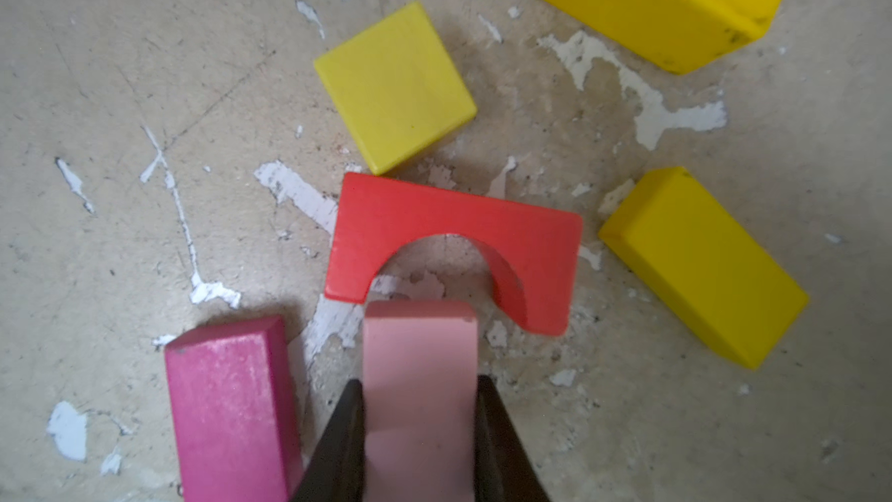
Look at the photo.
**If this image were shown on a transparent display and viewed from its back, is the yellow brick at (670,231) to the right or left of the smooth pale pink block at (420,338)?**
left

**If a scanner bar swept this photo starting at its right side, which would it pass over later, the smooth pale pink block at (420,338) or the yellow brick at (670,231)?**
the smooth pale pink block

